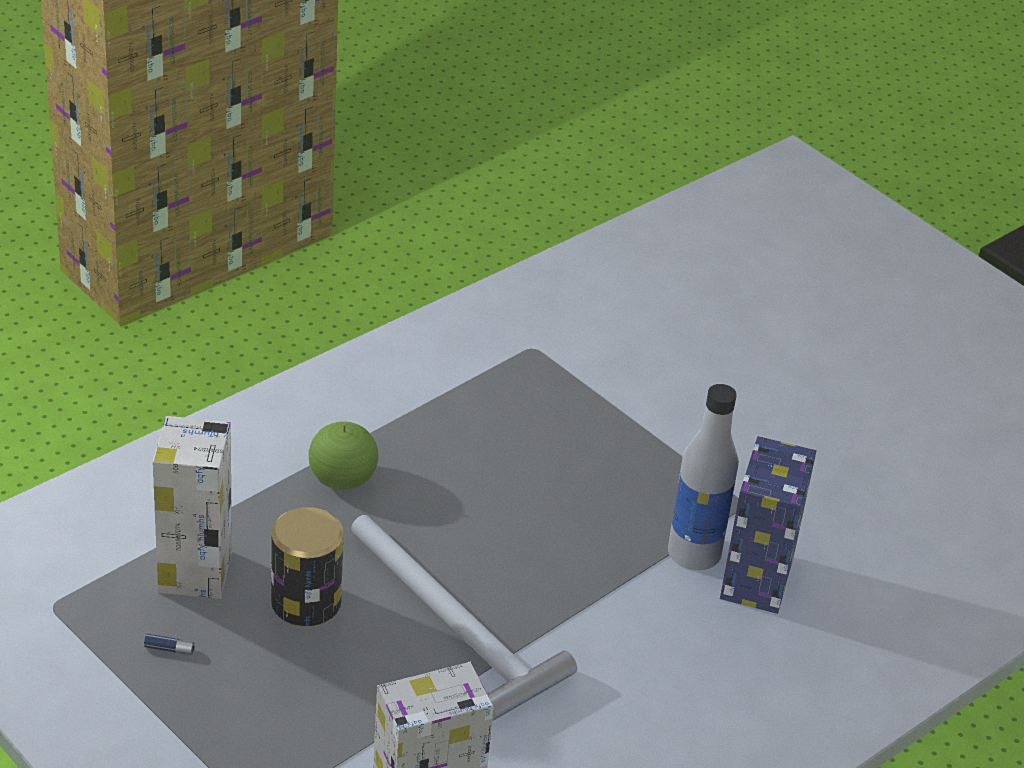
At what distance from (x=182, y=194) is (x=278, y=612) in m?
1.624

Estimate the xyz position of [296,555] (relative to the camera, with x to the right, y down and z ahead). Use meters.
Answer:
(-0.219, 0.175, 2.298)

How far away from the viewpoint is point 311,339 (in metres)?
3.946

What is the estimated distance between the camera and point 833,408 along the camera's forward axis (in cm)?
270.3

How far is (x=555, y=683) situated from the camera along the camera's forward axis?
2.319 m

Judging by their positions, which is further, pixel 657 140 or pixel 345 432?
pixel 657 140

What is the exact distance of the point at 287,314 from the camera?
3.993 meters

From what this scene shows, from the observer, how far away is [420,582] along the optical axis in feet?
7.865

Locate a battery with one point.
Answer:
(169, 644)

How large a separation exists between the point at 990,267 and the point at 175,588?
1185 mm

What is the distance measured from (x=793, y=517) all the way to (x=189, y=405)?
1675mm

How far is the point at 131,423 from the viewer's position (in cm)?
374.6

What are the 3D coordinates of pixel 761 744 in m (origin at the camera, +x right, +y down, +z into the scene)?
(0.254, 0.366, 2.293)

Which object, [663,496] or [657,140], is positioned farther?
[657,140]

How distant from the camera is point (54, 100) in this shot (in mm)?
3783

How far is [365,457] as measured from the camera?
2493mm

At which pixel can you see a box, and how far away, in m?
(193, 506), 2.304 m

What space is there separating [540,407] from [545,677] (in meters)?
0.448

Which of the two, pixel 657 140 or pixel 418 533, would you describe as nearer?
pixel 418 533
